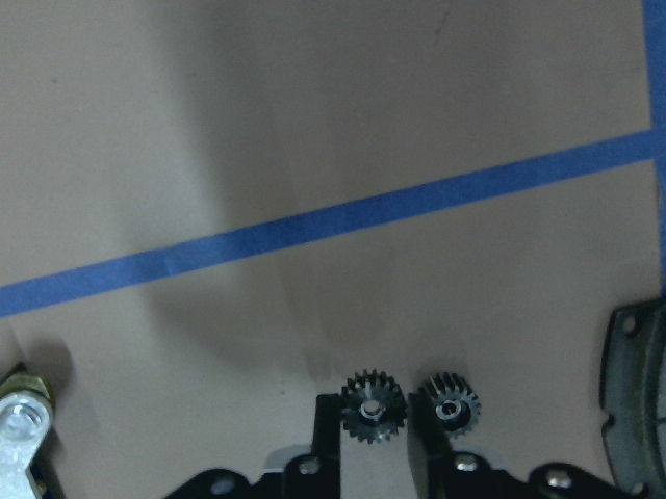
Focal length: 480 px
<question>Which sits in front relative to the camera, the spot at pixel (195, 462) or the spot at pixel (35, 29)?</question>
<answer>The spot at pixel (35, 29).</answer>
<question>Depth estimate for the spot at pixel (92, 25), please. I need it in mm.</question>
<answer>About 137 mm.</answer>
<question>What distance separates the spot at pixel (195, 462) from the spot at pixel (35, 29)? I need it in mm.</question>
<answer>About 149 mm.</answer>
